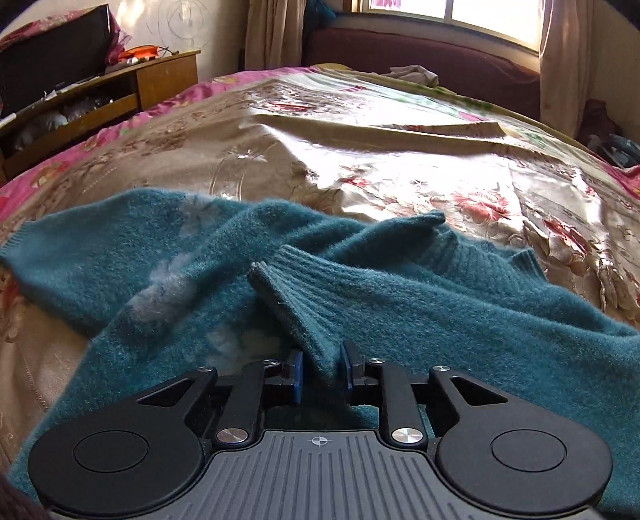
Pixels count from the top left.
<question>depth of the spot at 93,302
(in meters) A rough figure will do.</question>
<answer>0.17 m</answer>
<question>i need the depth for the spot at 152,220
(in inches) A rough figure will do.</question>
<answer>9 in</answer>
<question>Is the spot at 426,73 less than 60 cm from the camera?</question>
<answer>No</answer>
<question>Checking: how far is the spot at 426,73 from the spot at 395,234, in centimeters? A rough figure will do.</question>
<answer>152 cm</answer>
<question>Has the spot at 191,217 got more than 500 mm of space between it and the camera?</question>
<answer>No</answer>
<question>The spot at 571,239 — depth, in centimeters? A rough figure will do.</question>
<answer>27 cm</answer>
